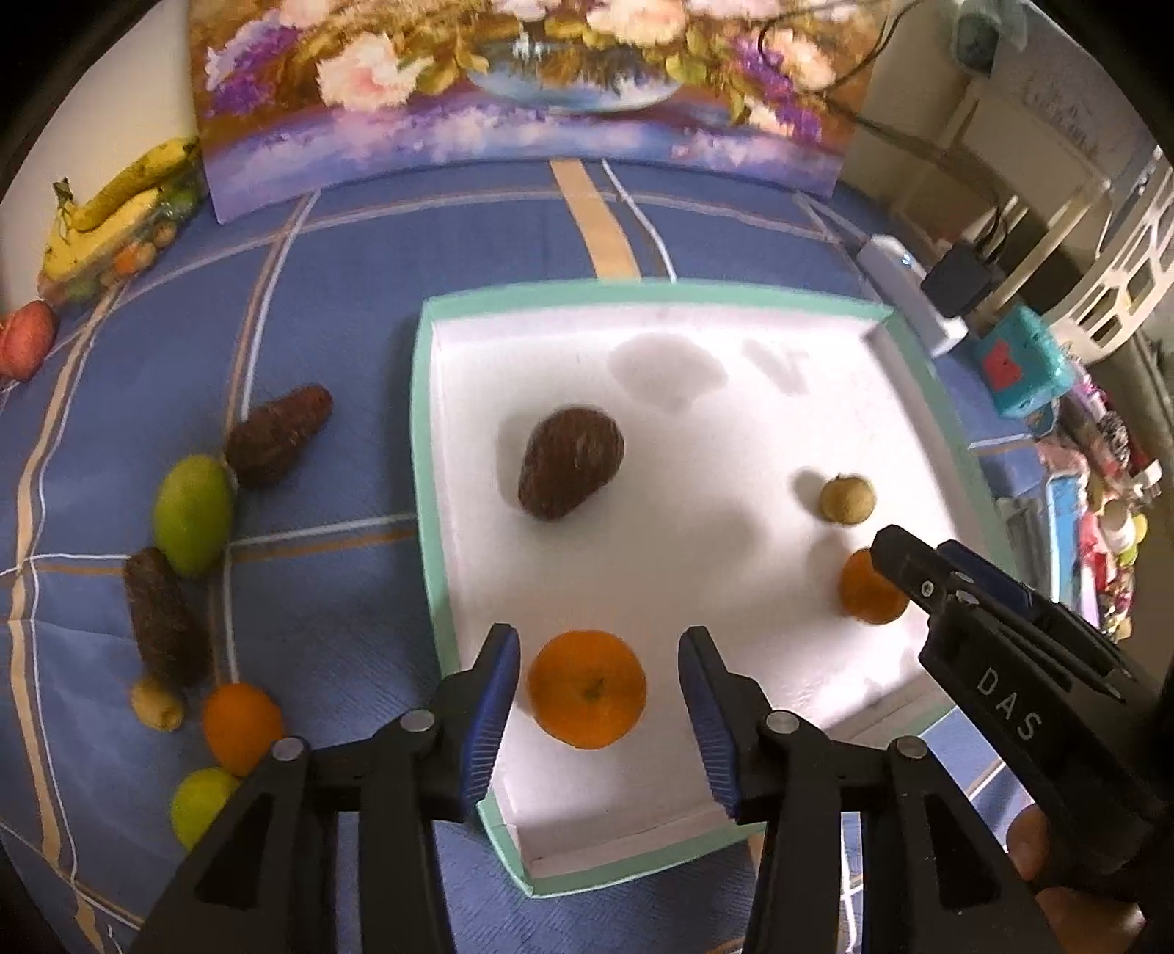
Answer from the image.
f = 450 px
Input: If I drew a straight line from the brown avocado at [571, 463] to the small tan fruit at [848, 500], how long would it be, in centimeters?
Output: 12.5 cm.
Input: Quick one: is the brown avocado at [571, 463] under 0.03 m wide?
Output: No.
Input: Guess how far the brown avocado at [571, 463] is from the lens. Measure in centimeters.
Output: 15.6 cm.
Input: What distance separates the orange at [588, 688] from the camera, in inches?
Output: 5.0 in.
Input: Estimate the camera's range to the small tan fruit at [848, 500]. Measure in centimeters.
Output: 17.9 cm.
